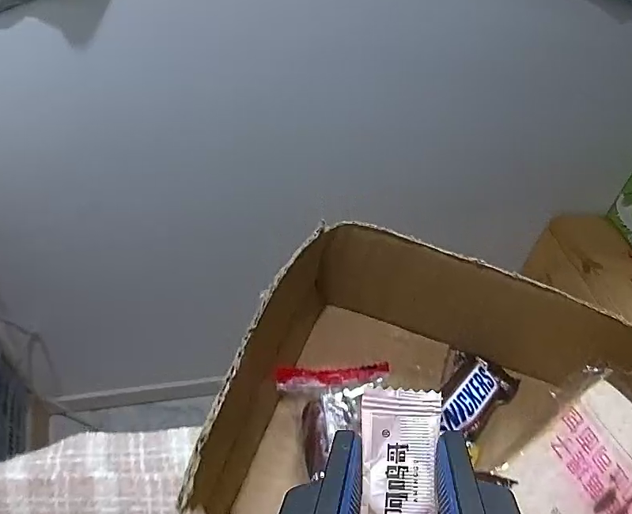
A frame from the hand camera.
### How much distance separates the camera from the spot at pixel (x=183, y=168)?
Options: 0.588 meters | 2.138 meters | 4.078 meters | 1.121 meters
0.588 meters

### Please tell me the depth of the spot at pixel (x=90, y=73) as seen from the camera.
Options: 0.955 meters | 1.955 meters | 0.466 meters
0.466 meters

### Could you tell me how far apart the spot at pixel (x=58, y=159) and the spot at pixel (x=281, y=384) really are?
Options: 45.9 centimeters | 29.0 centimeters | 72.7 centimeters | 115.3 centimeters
45.9 centimeters

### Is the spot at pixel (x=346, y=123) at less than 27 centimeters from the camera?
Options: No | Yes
No

